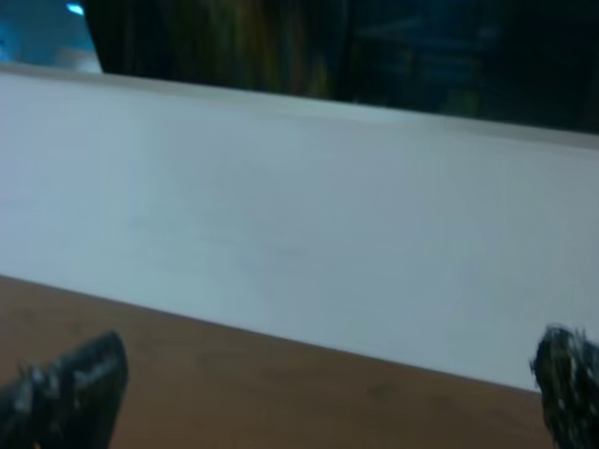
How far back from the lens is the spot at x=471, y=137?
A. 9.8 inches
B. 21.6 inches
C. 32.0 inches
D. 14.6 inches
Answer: B
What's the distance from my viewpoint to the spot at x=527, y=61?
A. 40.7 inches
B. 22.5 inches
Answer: B
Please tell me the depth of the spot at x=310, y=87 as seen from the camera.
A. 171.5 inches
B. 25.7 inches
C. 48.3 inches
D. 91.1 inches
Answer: B
